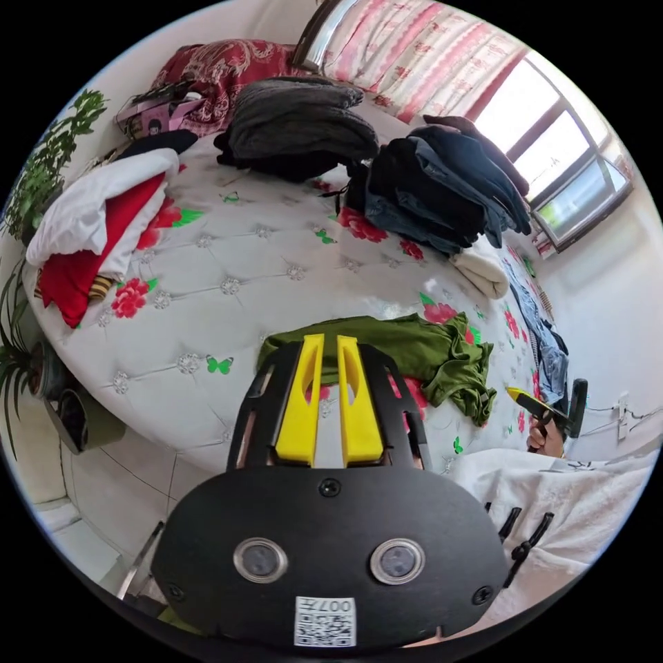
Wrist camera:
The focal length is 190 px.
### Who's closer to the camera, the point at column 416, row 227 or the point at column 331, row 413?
The point at column 331, row 413

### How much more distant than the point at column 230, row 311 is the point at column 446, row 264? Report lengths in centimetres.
31.2 cm

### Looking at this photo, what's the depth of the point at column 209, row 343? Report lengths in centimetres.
29.4 cm

